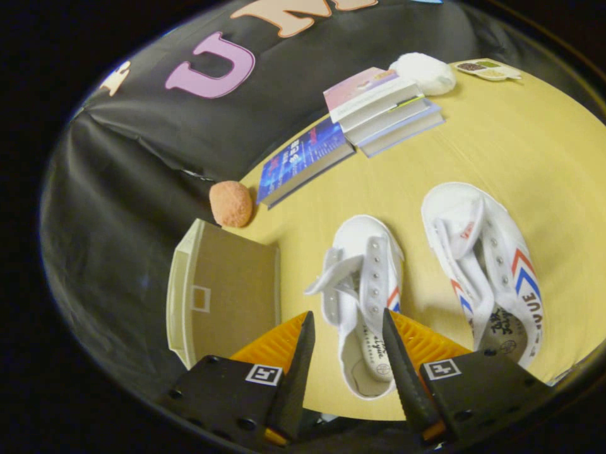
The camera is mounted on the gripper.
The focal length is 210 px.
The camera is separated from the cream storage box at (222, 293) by 27.7 cm.
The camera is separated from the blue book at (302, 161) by 43.0 cm.
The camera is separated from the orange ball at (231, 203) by 52.7 cm.
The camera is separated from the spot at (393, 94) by 23.9 cm.
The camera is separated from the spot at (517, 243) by 10.6 cm.
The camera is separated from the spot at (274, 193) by 47.1 cm.
